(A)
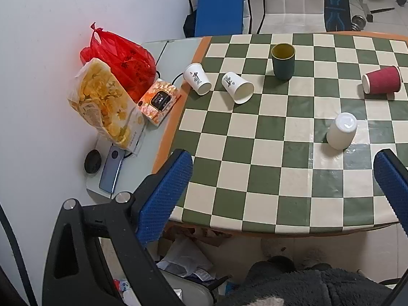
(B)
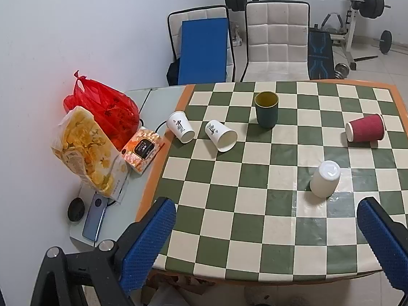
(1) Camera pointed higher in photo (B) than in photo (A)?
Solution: yes
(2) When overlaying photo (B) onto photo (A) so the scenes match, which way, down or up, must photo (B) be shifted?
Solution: up
